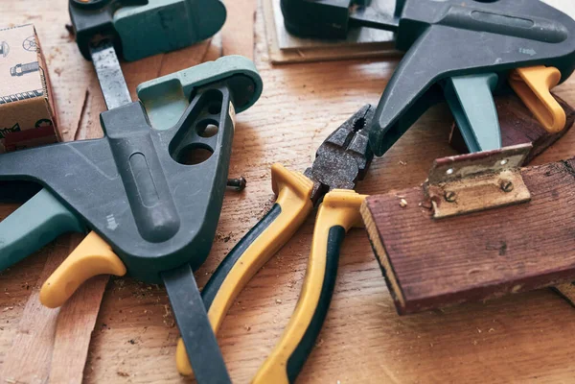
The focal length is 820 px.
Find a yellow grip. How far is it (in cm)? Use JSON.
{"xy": [256, 250], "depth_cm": 43.7}
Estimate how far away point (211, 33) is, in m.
0.55
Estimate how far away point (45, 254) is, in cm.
46.5
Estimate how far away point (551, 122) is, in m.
0.48
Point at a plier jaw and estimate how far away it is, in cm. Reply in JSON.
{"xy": [343, 156], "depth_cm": 46.7}
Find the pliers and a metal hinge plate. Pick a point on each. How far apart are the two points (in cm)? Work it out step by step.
Pliers: at (282, 226), depth ≈ 44.4 cm
Metal hinge plate: at (477, 181), depth ≈ 42.2 cm
Difference in the image plane ≈ 10.4 cm
Depth difference = 44.4 − 42.2 = 2.2 cm
Distance = √(difference in the image plane² + depth difference²) = √(10.4² + 2.2²) = 10.6 cm
